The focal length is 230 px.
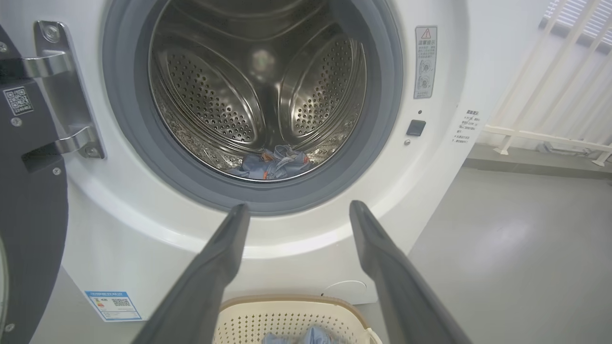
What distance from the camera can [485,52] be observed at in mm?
255

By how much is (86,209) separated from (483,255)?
1051 mm

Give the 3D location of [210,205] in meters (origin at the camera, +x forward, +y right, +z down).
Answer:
(0.342, -0.140, 0.030)

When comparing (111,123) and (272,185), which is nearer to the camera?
(111,123)

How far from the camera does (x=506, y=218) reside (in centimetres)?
100.1

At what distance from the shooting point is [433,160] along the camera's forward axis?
335 millimetres

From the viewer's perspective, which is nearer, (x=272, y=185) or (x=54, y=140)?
(x=54, y=140)

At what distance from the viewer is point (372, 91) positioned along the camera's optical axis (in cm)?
30.0

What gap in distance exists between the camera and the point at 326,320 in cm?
45.5

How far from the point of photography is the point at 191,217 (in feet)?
1.151

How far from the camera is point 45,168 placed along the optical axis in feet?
0.678

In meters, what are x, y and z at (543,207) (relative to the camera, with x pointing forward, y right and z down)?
(1.132, 1.203, 0.110)

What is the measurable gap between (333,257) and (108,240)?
0.355 metres

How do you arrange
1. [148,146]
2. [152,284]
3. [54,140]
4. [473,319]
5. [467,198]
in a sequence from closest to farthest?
[54,140], [148,146], [152,284], [473,319], [467,198]

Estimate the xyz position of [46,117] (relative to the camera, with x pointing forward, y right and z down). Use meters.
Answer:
(0.198, -0.234, -0.062)

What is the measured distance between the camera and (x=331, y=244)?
1.328ft

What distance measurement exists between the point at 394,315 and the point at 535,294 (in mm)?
971

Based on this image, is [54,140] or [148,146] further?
[148,146]

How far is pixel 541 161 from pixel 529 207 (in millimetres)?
564

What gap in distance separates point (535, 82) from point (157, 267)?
6.161 ft

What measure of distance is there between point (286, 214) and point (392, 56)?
0.260 meters

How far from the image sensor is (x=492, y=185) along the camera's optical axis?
4.093 feet

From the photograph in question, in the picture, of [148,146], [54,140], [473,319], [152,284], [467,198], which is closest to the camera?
[54,140]
